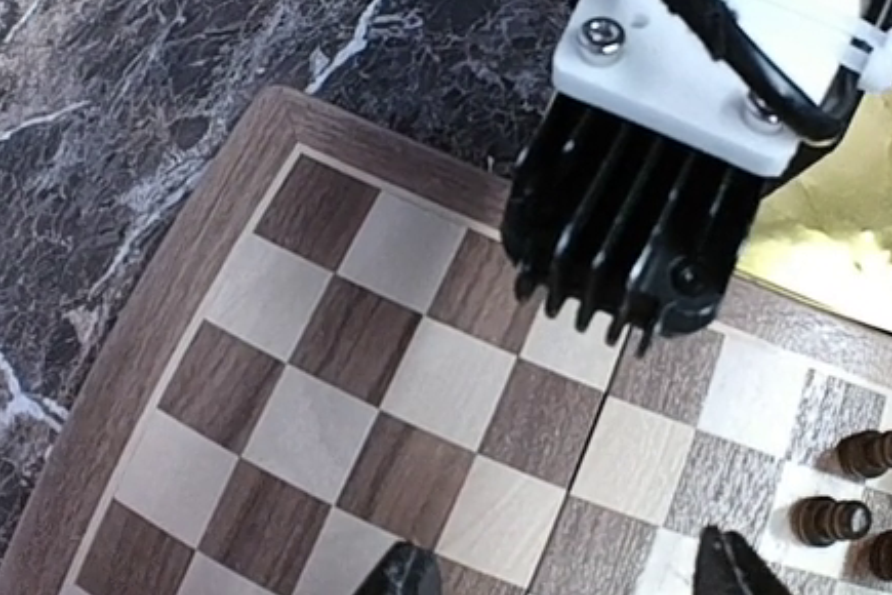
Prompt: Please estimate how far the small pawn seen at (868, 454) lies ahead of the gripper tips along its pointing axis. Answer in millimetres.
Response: 76

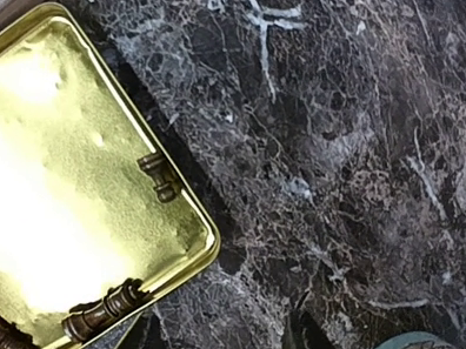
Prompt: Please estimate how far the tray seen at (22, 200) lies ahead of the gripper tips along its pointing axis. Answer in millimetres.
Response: 111

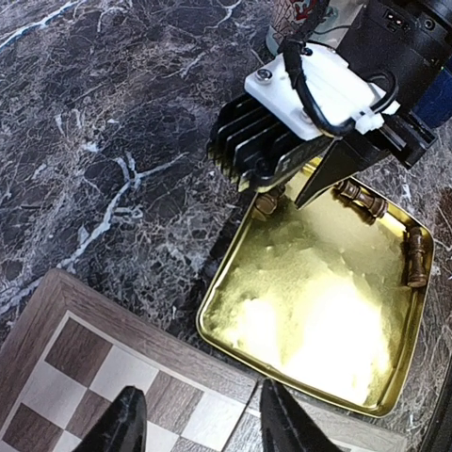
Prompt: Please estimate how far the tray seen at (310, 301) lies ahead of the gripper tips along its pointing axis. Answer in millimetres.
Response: 120

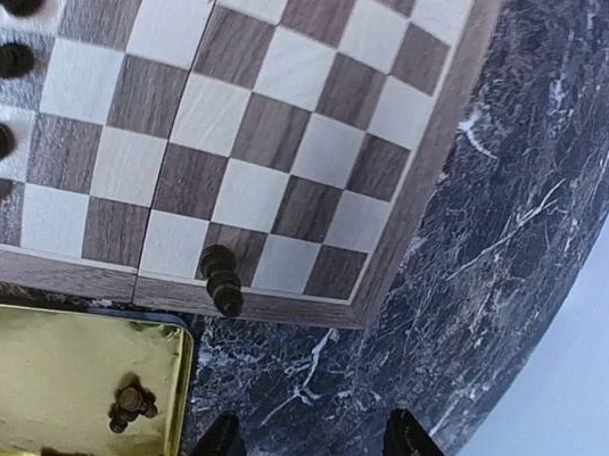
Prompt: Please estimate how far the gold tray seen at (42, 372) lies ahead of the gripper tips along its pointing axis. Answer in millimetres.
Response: 72

